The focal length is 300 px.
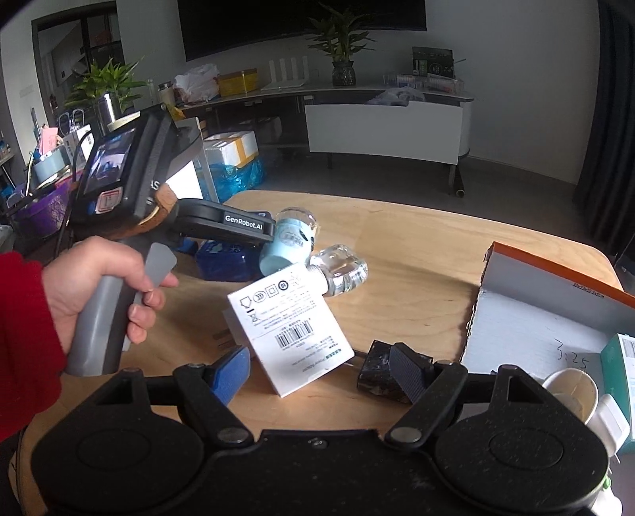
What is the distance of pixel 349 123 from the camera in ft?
3.267

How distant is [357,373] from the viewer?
0.205 m

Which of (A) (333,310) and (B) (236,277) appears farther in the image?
(B) (236,277)

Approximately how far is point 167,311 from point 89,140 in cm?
49.7

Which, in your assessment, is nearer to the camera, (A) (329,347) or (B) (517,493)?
(B) (517,493)

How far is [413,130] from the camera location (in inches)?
36.79

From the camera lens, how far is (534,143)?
1.076 m

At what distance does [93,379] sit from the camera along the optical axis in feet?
0.676

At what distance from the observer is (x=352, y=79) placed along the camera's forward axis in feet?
3.536

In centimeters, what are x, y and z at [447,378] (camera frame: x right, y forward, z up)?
(3.9, 8.1, -3.0)

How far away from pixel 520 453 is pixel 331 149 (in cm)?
119.7

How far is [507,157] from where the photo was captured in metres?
1.208

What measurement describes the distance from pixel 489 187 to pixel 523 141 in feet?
1.142

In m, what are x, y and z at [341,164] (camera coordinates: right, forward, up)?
(0.108, 1.436, 0.590)

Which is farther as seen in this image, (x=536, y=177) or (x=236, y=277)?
(x=536, y=177)

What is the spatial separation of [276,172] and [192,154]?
945mm

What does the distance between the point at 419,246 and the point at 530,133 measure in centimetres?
137.9

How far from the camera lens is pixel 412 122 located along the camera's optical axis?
2.995 ft

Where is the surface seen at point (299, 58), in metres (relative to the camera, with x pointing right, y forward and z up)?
(-0.104, 1.193, 1.129)

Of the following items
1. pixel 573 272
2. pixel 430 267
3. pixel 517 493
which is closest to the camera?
pixel 517 493

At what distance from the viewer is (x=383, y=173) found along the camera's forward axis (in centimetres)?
132.1

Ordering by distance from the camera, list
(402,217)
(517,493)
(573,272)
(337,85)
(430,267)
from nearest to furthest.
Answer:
(517,493) → (573,272) → (430,267) → (402,217) → (337,85)

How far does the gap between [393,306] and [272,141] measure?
1359 mm
